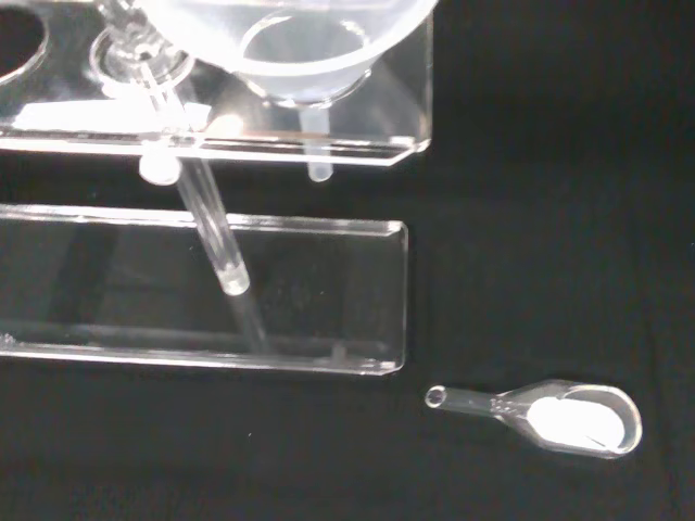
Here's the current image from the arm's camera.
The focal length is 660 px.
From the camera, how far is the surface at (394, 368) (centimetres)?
~36.7 centimetres
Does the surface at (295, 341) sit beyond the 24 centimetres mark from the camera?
yep
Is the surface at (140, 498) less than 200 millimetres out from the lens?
nope
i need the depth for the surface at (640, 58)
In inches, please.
~18.7 inches
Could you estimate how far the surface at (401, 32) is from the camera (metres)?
~0.182 metres
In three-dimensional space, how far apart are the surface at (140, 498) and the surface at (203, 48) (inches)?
~9.6 inches
